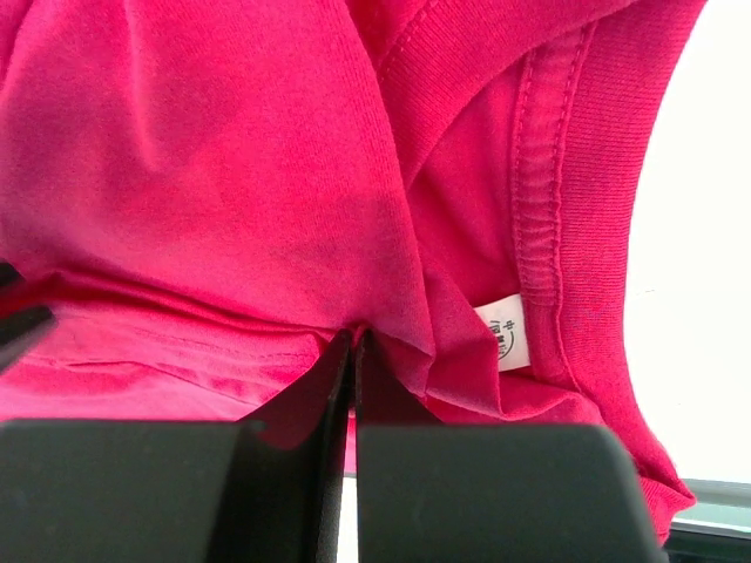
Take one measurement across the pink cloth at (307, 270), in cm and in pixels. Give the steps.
True size ≈ 17.2 cm
Opposite edges: (19, 270), (624, 270)
Size in the image = 624 - 19 = 605 px
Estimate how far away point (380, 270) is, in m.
0.12
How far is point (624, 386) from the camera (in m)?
0.14
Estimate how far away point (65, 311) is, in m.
0.14
